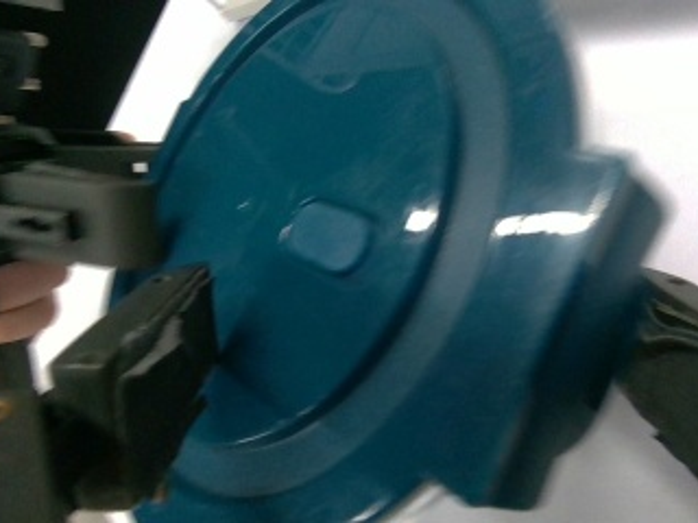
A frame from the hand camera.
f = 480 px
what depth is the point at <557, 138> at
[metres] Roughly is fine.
Approx. 0.06 m.

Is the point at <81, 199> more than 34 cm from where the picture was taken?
Nope.

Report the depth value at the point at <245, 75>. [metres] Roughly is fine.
Approx. 0.14 m.

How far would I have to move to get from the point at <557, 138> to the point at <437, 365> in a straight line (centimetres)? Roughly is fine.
Approx. 3 cm.

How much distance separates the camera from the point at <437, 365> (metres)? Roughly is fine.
Approx. 0.07 m.

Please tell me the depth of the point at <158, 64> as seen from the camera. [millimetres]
Approx. 403 mm.

